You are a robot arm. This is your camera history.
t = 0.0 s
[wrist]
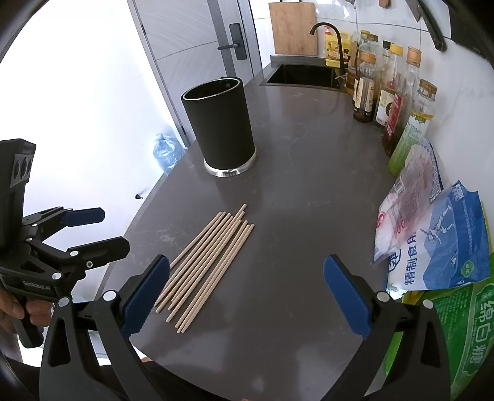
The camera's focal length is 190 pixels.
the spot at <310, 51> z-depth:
78.4 centimeters
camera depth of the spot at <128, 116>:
117.4 centimeters
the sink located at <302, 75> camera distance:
88.1 centimeters
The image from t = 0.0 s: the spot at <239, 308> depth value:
22.3 centimeters
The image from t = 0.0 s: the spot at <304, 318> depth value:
20.1 centimeters
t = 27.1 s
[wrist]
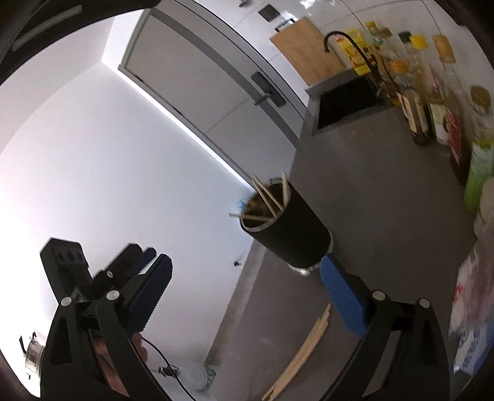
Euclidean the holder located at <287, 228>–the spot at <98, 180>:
134.9 centimeters
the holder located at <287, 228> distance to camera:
27.6 centimeters
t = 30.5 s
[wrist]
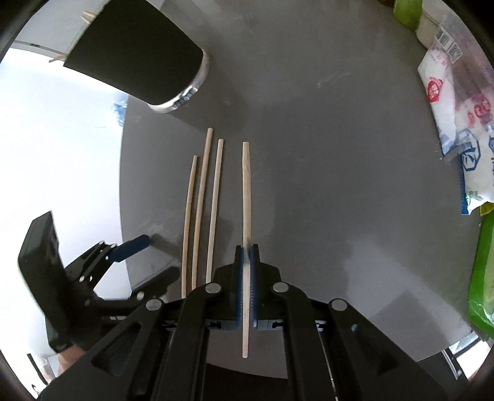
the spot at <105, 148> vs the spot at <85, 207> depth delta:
16.4 centimeters
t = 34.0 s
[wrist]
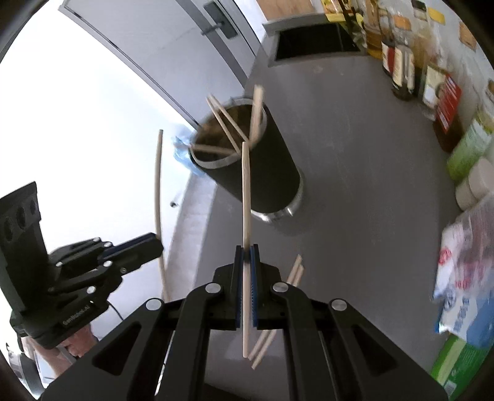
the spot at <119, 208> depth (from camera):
112.9 centimeters
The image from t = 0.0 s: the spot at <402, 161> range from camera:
26.1 centimeters
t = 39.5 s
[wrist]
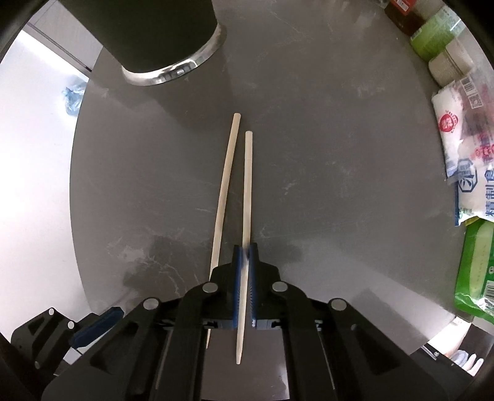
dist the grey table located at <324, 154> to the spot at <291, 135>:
2.9 centimeters
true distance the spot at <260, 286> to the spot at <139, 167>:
12.9 centimeters
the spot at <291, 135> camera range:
13.0 centimeters
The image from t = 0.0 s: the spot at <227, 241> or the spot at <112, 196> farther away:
the spot at <112, 196>
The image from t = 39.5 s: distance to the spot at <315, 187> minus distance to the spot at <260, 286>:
4.8 centimeters
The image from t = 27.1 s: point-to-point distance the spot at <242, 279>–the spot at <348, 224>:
151.1 centimeters
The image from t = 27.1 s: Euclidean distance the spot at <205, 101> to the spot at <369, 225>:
139.1 centimeters
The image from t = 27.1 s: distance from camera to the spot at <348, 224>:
34.8 centimeters
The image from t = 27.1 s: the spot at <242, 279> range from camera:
168.5 centimeters
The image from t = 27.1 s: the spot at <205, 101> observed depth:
128.1 centimeters
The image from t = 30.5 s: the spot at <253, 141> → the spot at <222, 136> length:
3.5 centimeters
